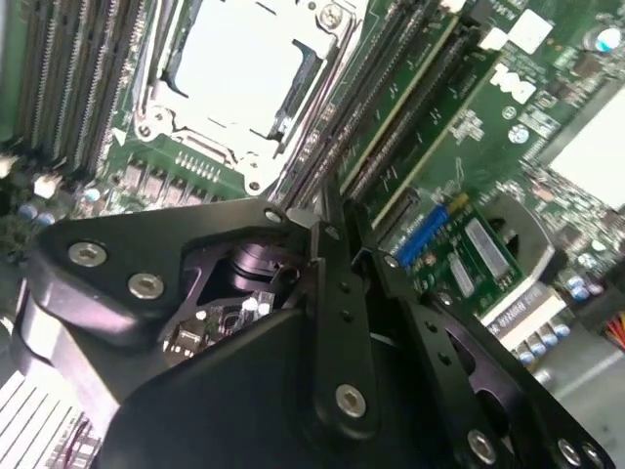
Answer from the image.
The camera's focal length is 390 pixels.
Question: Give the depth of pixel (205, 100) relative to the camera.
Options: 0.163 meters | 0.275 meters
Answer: 0.163 meters

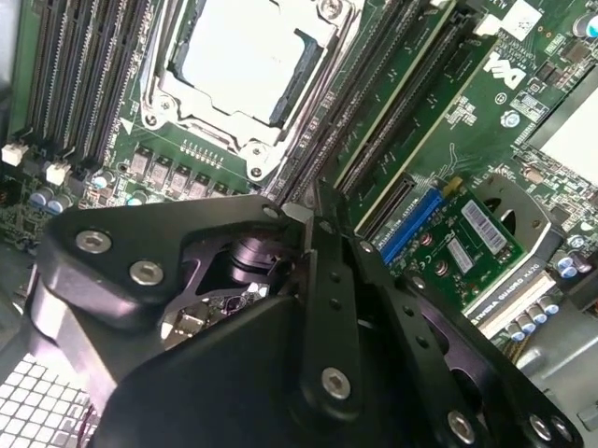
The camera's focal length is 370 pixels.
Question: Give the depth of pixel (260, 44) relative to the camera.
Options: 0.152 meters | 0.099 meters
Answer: 0.152 meters

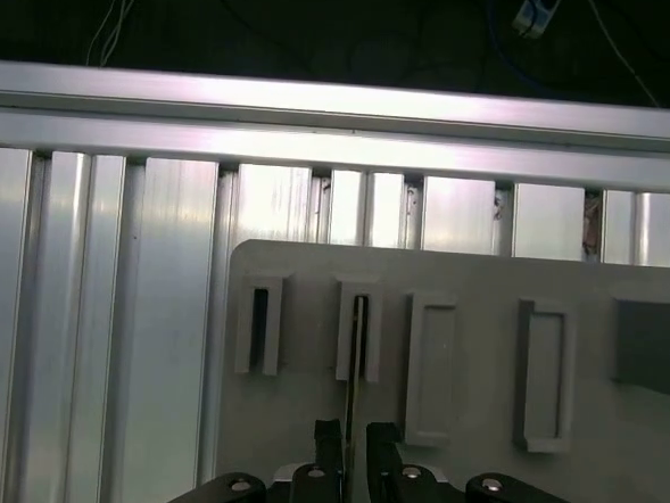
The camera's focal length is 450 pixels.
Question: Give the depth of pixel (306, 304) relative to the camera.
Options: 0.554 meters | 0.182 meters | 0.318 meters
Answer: 0.182 meters

